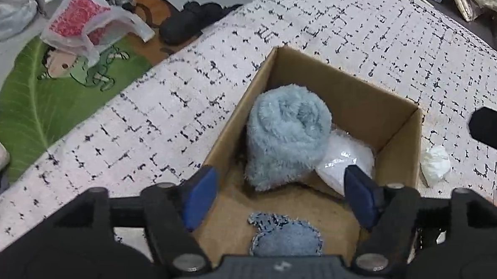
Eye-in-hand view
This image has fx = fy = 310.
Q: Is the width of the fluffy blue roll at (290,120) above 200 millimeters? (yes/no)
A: no
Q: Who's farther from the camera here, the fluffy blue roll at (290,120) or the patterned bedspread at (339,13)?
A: the patterned bedspread
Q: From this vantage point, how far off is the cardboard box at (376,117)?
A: ~300 millimeters
